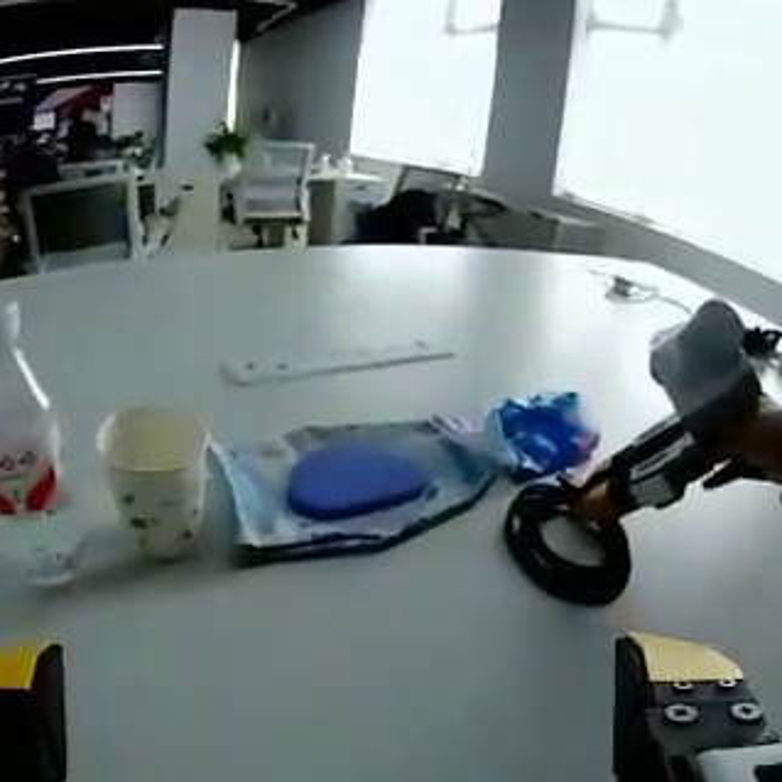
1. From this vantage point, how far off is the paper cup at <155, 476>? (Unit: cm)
27.3
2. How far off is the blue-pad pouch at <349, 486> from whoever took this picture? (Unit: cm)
38.2
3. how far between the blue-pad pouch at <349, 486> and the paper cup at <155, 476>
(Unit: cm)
15.6
